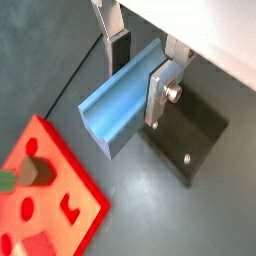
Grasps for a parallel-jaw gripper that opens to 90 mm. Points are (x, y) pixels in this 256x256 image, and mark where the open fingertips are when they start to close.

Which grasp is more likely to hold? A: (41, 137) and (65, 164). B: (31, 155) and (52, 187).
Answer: B

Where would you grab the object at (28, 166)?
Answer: [[36, 194], [42, 150]]

